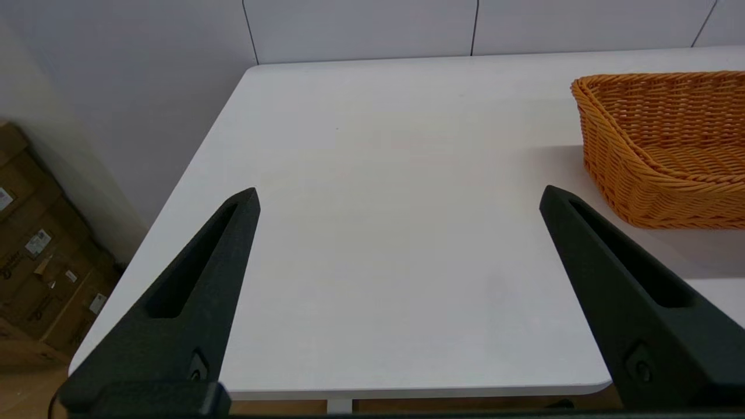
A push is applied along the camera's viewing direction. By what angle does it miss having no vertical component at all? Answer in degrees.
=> Around 43 degrees
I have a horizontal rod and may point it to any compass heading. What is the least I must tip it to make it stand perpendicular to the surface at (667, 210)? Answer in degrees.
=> Around 19 degrees
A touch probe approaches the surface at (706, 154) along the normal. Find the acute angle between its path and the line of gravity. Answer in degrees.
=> Around 1 degree
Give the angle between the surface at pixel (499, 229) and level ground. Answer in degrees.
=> Around 0 degrees
